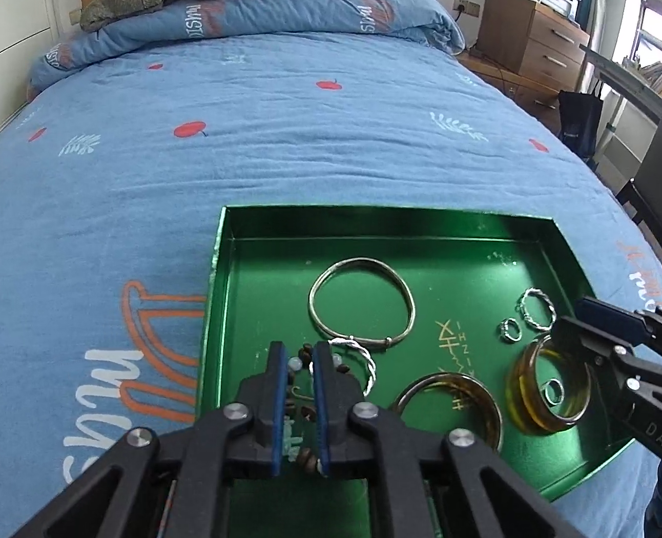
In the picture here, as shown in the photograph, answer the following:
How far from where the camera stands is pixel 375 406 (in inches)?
3.21

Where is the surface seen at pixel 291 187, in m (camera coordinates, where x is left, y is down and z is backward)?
(0.036, -0.074, -0.280)

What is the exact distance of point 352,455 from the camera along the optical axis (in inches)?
2.71

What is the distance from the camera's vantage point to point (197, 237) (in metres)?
0.230

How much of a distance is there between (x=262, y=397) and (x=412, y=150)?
1.128 feet

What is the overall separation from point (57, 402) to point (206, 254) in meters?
0.159

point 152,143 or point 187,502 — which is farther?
point 152,143

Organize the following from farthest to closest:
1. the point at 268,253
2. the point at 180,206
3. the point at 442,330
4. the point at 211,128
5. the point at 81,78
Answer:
the point at 81,78, the point at 211,128, the point at 180,206, the point at 268,253, the point at 442,330

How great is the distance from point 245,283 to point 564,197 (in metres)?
0.432

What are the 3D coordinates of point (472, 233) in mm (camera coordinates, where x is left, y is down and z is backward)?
(-123, -30, -254)

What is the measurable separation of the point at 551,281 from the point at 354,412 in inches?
10.34

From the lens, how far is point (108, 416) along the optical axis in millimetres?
139

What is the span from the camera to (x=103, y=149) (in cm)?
31.0

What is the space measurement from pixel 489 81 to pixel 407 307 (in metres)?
1.439

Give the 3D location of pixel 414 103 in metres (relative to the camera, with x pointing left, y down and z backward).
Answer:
(-0.143, -0.271, -0.457)

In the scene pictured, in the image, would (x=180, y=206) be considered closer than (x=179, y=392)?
No

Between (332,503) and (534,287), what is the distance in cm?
22.7

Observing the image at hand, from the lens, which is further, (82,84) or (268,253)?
(82,84)

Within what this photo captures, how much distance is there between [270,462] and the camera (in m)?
0.066

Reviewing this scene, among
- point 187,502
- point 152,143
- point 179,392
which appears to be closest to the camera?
point 187,502

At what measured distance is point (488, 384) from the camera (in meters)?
0.181

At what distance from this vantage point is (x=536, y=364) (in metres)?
0.175

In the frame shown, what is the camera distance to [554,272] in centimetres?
24.8
